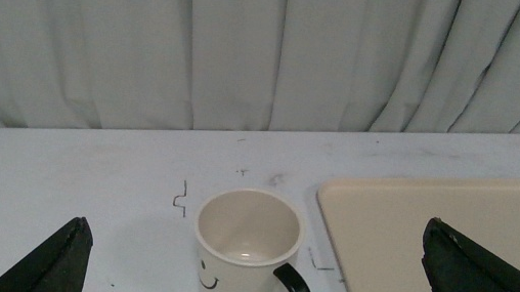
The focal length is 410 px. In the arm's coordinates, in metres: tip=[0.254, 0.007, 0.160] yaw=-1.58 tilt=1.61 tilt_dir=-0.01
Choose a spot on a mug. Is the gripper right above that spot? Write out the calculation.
Mug: pixel (245, 266)
Spot straight below the gripper: below the picture
Offset right in the picture ≈ 0.022 m
Offset up in the picture ≈ 0.147 m
Picture right, in the arm's axes = (cos(yaw), sin(yaw)) = (cos(-1.58), sin(-1.58)) = (-0.009, -1.000)
Picture up, in the arm's axes = (-sin(yaw), cos(yaw)) = (1.000, -0.009)
Move = offset right × picture right + offset up × picture up = 0.022 × (-0.009, -1.000) + 0.147 × (1.000, -0.009) = (0.147, -0.023) m
Goal = tip + move = (0.254, 0.007) + (0.147, -0.023) = (0.401, -0.016) m
Length of the move = √(0.147² + (-0.023)²) = 0.149 m
Lined up (within 0.02 m)? 0.149 ≥ 0.02, so no
